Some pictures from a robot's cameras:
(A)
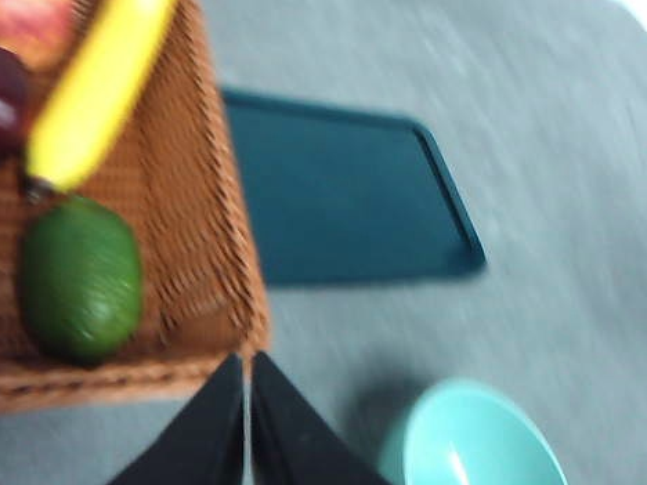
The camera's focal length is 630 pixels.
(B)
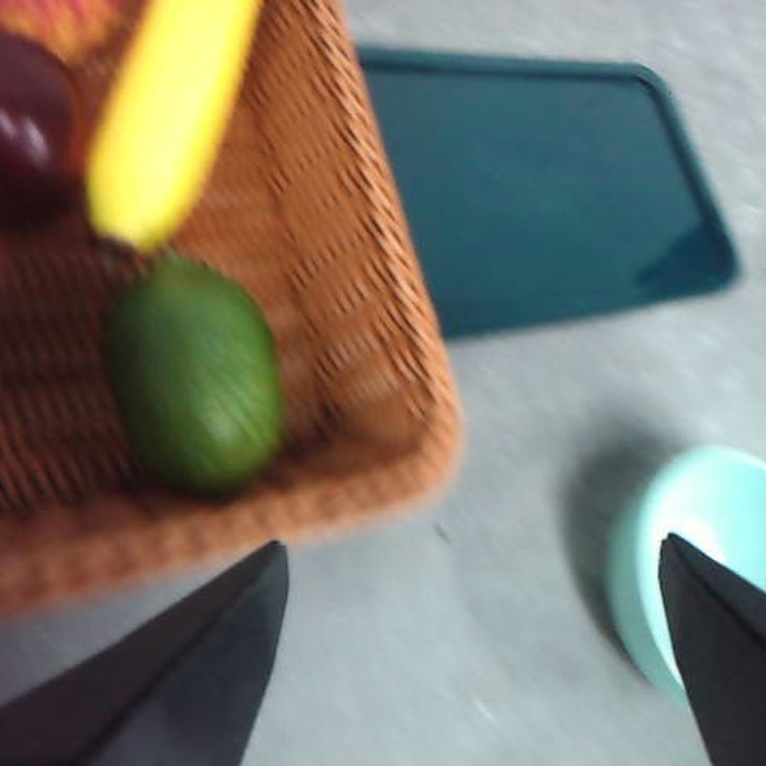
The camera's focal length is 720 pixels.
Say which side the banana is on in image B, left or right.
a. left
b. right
a.
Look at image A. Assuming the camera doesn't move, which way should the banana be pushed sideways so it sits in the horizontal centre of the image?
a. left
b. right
b.
